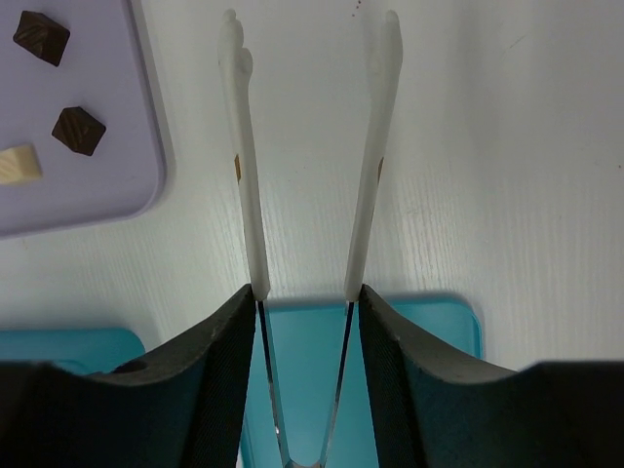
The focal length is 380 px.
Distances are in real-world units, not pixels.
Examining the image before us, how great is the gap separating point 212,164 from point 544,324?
254 mm

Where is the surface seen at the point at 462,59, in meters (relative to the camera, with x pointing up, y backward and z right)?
(0.107, -0.231, 0.093)

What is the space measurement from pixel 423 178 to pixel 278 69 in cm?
11.9

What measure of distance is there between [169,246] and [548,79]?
0.277m

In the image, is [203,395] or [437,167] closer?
[203,395]

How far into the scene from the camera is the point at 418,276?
0.263 m

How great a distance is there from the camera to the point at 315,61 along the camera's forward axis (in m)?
0.245

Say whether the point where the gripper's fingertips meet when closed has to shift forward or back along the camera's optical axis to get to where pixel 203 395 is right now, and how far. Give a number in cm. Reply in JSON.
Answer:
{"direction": "back", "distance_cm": 7.5}

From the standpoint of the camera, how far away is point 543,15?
8.64 inches

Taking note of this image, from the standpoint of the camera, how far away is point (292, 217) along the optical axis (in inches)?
10.58

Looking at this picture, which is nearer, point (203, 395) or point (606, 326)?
point (203, 395)

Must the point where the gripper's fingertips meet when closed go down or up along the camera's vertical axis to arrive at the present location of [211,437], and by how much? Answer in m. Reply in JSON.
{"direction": "down", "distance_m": 0.022}

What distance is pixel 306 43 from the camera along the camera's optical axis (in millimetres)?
244

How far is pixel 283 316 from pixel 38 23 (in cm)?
26.1

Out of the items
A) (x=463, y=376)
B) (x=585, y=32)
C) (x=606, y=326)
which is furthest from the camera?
(x=606, y=326)

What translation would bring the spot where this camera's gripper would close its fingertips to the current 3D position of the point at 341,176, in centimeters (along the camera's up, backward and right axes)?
(6.0, -10.8, 2.3)

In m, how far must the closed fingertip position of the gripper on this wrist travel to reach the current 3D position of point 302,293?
0.132

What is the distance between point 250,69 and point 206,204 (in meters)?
0.098

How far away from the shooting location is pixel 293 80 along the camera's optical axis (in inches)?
9.83

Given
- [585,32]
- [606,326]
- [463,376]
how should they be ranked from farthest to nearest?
[606,326], [585,32], [463,376]

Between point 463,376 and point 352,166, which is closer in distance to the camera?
point 463,376

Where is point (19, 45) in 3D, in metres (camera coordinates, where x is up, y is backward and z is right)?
(0.130, -0.259, -0.200)

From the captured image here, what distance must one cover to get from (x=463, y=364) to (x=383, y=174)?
0.630 feet

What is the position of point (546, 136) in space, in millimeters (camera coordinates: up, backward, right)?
(61, -232, 145)

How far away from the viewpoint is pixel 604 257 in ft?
0.791

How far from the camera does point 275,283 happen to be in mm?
281

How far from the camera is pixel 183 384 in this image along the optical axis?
0.063 meters
